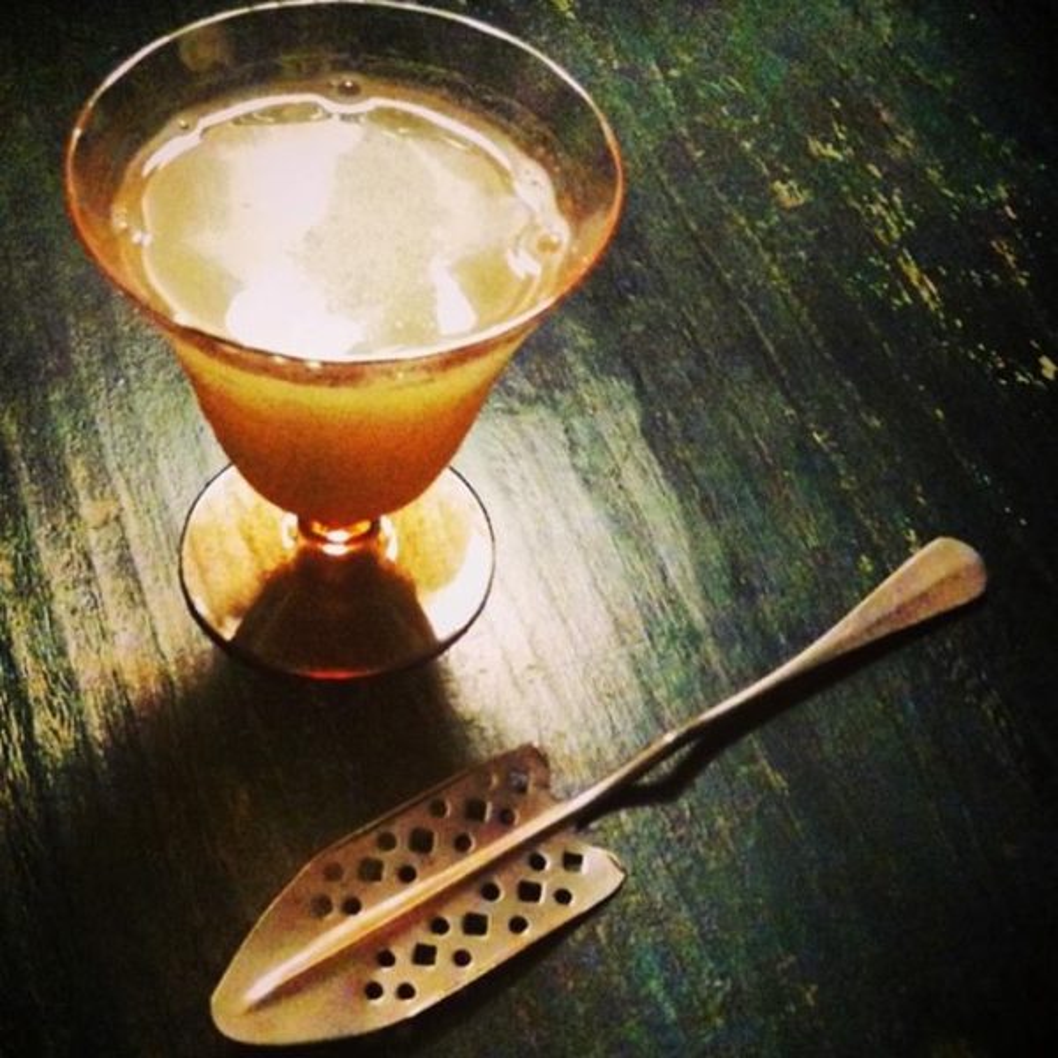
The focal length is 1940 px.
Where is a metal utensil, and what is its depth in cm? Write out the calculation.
Position in the image: (487, 861)
Opposite edges: (217, 1025), (979, 559)
Span in the image = √((979 − 217)² + (1025 − 559)²) = 893 px
True span ≈ 14.0 cm
Depth = focal length × true span / span in the image = 1940 × 14.0 / 893 = 30.4 cm
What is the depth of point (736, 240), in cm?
39.2
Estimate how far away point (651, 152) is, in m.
0.404
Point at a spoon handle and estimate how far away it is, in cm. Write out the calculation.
Position in the image: (859, 628)
Opposite edges: (566, 804), (976, 554)
Span in the image = √((976 − 566)² + (804 − 554)²) = 480 px
True span ≈ 8.5 cm
Depth = focal length × true span / span in the image = 1940 × 8.5 / 480 = 34.4 cm
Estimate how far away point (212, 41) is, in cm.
31.7
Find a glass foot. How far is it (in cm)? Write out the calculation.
Position in the image: (335, 581)
Opposite edges: (184, 581), (491, 581)
Span in the image = 491 − 184 = 307 px
True span ≈ 5.4 cm
Depth = focal length × true span / span in the image = 1940 × 5.4 / 307 = 34.1 cm
